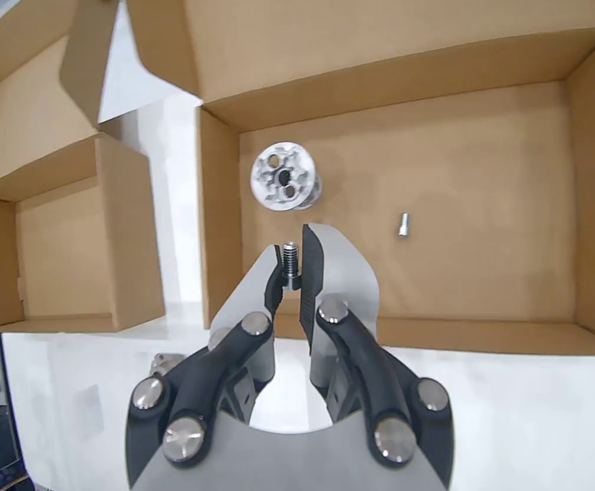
Looking at the small screw at pixel (403, 228) and the short threaded bolt at pixel (288, 262), the camera sits closer to the short threaded bolt.
The distance from the camera to the point at (40, 453) is 48.2 cm.
Of the two, the point at (384, 475) and the round metal hub at pixel (285, 184), the one nearest the camera is the point at (384, 475).
The range from the camera to the point at (253, 49) is 21.7 cm.
